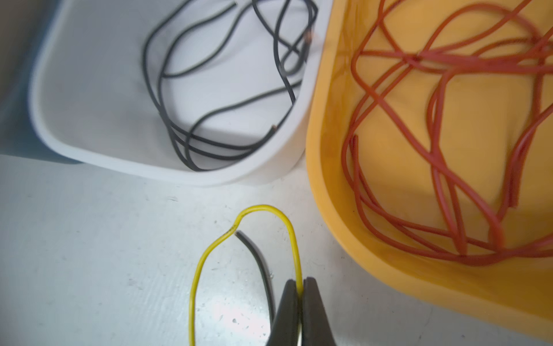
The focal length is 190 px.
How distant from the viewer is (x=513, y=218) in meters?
0.113

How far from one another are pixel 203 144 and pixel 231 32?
0.344ft

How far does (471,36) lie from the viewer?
139mm

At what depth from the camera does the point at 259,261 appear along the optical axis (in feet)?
0.449

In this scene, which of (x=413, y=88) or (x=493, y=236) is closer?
(x=493, y=236)

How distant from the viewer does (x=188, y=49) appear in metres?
0.185

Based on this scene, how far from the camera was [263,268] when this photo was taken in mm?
136

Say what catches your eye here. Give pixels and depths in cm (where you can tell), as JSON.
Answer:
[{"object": "table", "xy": [89, 239], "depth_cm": 16.9}, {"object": "loose black cable", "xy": [254, 254]}, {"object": "loose yellow cable", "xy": [261, 206]}]

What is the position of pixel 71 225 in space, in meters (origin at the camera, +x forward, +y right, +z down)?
(0.175, -0.202, 0.039)

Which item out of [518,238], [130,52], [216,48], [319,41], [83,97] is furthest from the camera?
[216,48]

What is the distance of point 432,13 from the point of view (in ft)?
0.483

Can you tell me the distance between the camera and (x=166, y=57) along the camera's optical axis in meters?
0.180

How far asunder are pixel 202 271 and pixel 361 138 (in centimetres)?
15.2

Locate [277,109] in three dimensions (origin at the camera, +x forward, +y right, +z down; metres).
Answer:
(0.158, -0.013, -0.054)

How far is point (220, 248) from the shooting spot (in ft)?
0.480

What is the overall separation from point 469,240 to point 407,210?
0.116ft

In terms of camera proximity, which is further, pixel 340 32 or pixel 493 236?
pixel 493 236

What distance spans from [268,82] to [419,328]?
0.637 feet
